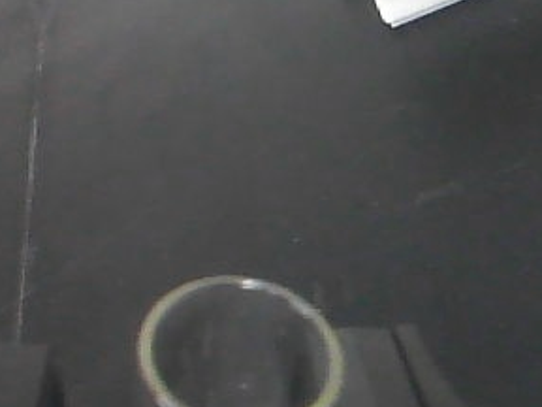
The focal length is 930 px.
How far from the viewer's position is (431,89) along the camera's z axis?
1.103 ft

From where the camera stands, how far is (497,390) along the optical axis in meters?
0.25

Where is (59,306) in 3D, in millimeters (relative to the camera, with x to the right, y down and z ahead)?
(-78, 38, 334)

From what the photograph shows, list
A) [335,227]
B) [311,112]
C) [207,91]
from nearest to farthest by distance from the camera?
1. [335,227]
2. [311,112]
3. [207,91]

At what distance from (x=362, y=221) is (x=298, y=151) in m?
0.05

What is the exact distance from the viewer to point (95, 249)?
0.35 m

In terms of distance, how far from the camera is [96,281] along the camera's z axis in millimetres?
336

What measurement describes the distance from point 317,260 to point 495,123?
0.246 ft

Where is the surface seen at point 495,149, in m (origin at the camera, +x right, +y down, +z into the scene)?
(0.071, -0.017, 0.307)

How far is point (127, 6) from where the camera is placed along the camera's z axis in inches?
18.22

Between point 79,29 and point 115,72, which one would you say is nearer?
point 115,72

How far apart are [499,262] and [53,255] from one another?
0.17 m

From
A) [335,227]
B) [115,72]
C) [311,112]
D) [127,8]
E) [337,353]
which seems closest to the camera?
[337,353]

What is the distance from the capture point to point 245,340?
4.14 inches

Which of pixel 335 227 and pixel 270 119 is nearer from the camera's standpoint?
pixel 335 227

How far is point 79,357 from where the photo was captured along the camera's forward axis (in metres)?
0.31

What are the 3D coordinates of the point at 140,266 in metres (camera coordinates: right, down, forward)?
(-0.047, 0.023, 0.333)

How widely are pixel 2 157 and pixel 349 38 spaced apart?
16.6cm

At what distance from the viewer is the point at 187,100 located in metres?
0.39

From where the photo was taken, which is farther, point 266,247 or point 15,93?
point 15,93

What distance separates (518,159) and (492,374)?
76 mm

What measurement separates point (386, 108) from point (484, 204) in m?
0.06

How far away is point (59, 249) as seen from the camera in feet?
1.17
